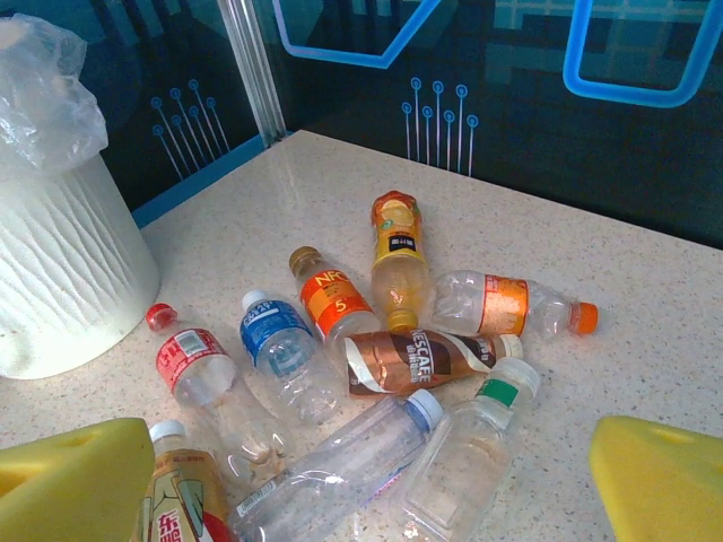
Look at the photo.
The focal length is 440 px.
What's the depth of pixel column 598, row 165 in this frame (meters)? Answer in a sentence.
Looking through the camera, pixel column 598, row 165 is about 0.535 m away.
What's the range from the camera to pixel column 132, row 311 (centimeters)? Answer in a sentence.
From the viewpoint of this photo, pixel column 132, row 311 is 52.1 cm away.
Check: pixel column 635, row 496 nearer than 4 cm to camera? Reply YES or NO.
NO
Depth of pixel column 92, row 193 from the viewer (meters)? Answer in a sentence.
The camera is separated from pixel column 92, row 193 by 0.441 m.
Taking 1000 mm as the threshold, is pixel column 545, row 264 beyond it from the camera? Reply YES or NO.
NO
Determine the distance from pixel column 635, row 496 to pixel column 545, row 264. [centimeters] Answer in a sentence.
The straight-line distance between pixel column 635, row 496 and pixel column 545, row 264 is 46.6 cm.
